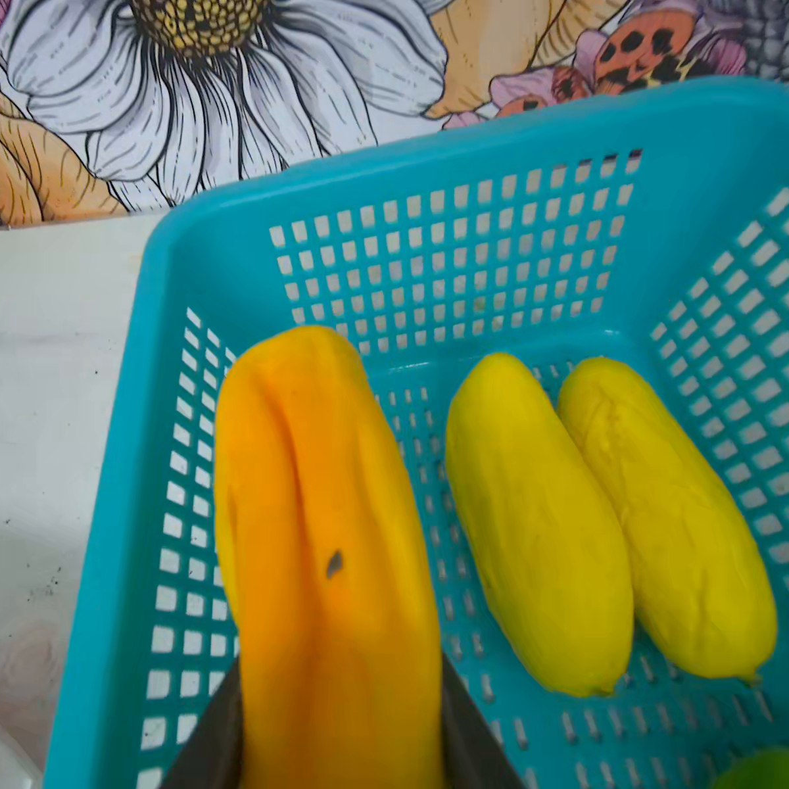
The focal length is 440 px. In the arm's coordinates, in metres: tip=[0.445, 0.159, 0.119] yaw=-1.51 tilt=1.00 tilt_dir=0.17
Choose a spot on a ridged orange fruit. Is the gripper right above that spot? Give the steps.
Ridged orange fruit: at (321, 521)
Where the gripper would land: (344, 665)
Offset right in the image ≈ -0.001 m
Offset up in the image ≈ 0.022 m
Image right, in the arm's axes = (cos(yaw), sin(yaw)) = (cos(-1.51), sin(-1.51)) = (0.061, -0.998)
Image up, in the arm's axes = (-sin(yaw), cos(yaw)) = (0.998, 0.061)
Move = offset right × image right + offset up × image up = -0.001 × (0.061, -0.998) + 0.022 × (0.998, 0.061) = (0.022, 0.002) m
New position = tip + move = (0.445, 0.159) + (0.022, 0.002) = (0.467, 0.161) m
Distance to move = √(0.022² + 0.002²) = 0.022 m
Lined up (within 0.02 m)? 0.022 ≥ 0.02, so no
